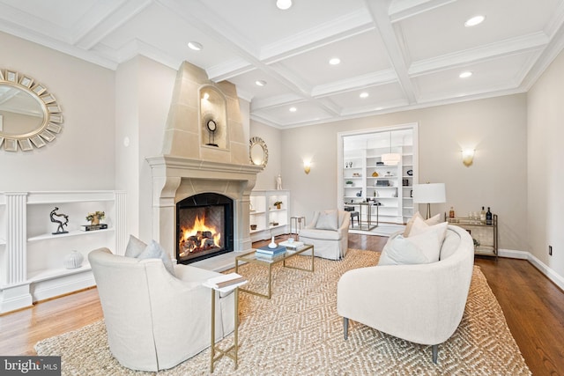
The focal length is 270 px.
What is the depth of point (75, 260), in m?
3.074
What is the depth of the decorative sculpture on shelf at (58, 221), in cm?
307.4
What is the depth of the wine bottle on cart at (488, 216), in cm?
460.9
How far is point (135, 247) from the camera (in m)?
2.055
